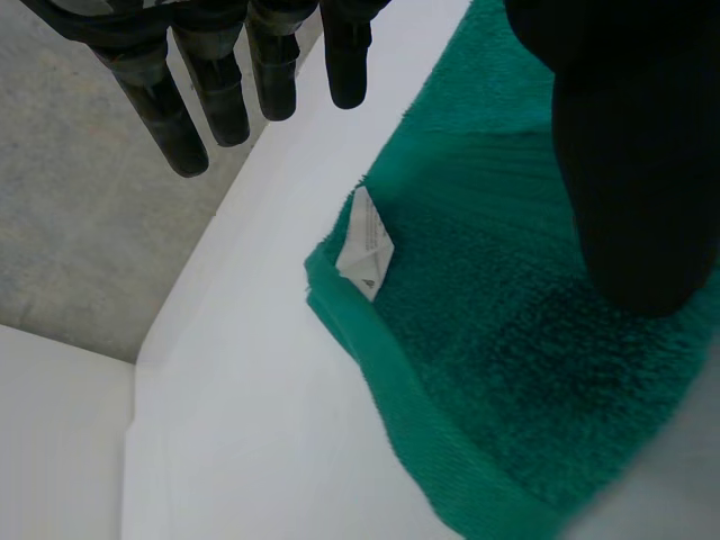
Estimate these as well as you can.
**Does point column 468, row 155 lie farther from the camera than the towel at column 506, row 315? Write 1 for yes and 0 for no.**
1

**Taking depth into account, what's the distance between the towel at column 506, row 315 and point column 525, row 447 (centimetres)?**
4.2 cm.

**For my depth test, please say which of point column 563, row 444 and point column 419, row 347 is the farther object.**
Point column 419, row 347.

